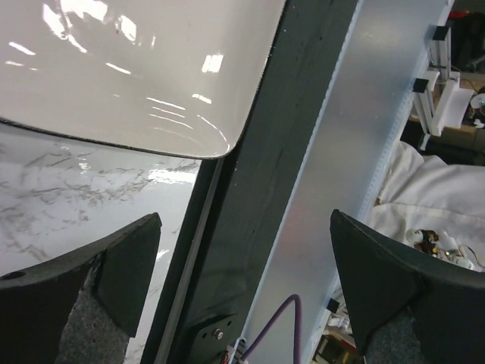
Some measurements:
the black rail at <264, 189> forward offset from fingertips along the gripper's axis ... 0.108 metres.
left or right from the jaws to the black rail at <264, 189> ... Right.
